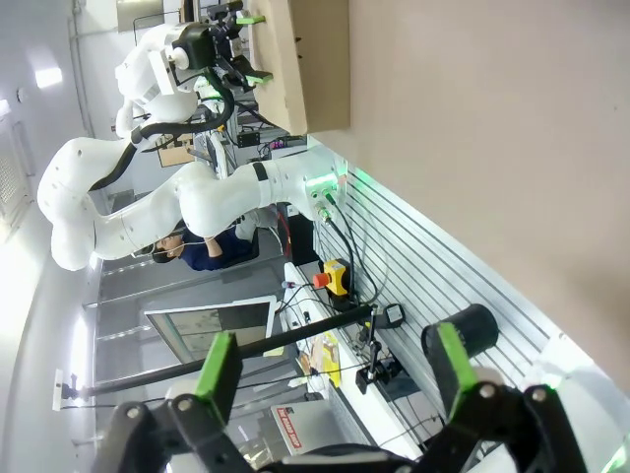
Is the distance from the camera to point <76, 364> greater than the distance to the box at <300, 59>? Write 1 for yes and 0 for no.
1

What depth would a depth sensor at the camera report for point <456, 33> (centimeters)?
26.2

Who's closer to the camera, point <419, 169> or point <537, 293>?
point <537, 293>

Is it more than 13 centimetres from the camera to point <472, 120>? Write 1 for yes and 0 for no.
1

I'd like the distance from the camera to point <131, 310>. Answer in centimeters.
386.9

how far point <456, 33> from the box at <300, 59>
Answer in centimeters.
23.8

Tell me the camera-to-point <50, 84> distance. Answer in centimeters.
298.7

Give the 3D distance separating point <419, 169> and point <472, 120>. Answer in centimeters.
10.0

